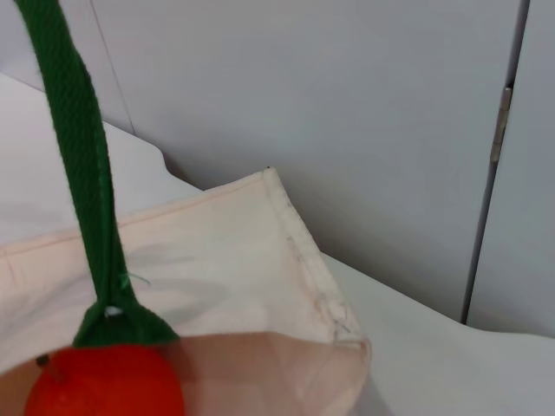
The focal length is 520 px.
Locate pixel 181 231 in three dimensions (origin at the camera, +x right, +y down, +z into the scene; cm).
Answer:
(-8.1, 1.8, 41.9)

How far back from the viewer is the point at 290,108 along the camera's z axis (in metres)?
0.385

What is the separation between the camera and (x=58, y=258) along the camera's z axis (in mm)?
402

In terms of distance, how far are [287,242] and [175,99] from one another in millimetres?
186

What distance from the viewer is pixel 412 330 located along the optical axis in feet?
1.145

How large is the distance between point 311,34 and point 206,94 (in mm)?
139

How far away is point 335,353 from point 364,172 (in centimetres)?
12.5

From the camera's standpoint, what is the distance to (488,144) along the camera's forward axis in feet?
0.956

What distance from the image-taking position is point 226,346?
340 millimetres

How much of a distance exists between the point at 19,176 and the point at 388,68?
0.394m

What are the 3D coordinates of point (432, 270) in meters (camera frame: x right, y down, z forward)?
(0.106, 0.044, 0.373)

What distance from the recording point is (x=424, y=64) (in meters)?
0.292

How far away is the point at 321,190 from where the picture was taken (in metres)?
0.410

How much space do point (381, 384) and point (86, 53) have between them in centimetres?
43.9

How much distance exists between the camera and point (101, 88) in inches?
22.34

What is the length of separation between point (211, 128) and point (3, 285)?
0.678 feet

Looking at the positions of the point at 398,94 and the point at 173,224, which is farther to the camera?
the point at 173,224

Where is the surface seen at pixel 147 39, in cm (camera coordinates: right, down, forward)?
(-11.8, -14.8, 46.0)

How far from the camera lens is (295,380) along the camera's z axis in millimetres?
322

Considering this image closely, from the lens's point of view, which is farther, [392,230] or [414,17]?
[392,230]
